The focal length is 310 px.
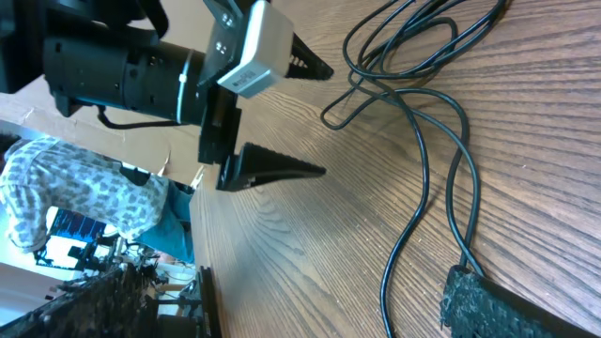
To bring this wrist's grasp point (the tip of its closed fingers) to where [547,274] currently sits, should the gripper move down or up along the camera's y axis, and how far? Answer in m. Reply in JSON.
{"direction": "down", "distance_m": 0.024}

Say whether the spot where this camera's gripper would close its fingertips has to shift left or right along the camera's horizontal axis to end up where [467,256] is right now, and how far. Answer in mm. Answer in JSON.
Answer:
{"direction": "right", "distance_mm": 112}

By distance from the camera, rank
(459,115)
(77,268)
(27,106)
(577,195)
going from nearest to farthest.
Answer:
(577,195) → (459,115) → (27,106) → (77,268)

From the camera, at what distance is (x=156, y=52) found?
0.692ft

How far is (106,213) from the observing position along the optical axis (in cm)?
152.1

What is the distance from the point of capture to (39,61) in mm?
203

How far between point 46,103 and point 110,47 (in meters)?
0.752

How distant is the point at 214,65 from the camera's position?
0.183 metres

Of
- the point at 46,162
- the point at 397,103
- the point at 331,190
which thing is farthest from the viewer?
the point at 46,162

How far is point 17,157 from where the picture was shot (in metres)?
1.329

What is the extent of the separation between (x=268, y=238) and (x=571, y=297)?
344 millimetres

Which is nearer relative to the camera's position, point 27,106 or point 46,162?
point 27,106

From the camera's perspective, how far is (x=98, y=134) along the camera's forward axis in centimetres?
81.8

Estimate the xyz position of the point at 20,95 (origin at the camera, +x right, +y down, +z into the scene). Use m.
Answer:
(-0.672, -0.174, 0.731)

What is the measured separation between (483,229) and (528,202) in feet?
0.103

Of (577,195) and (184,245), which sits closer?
(577,195)

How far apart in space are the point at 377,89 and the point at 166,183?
1.632 metres

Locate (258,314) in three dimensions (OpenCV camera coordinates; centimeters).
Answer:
(-5.1, 19.0, 39.4)

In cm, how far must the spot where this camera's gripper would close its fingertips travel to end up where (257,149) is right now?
13.2

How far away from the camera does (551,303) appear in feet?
0.528

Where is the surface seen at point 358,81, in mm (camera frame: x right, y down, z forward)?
(77, -110, 390)

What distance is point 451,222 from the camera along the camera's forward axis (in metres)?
0.218

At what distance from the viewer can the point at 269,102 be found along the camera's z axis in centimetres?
66.2

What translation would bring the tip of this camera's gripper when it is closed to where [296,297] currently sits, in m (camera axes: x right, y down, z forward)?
(-0.002, 0.110, 0.246)

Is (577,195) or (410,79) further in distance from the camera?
(410,79)

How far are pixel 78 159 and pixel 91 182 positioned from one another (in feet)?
0.451

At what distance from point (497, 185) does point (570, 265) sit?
0.199 ft
